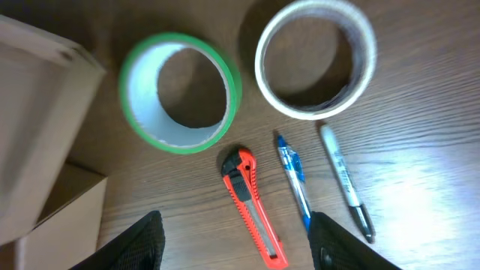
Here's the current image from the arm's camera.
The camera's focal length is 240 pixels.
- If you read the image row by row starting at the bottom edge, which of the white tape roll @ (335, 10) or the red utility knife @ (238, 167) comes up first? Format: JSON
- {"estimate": "the red utility knife"}
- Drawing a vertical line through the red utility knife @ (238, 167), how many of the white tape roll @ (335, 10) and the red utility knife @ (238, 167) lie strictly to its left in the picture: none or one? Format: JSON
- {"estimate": "none"}
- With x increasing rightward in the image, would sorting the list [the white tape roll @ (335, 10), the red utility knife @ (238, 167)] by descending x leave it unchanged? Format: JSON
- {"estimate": "yes"}
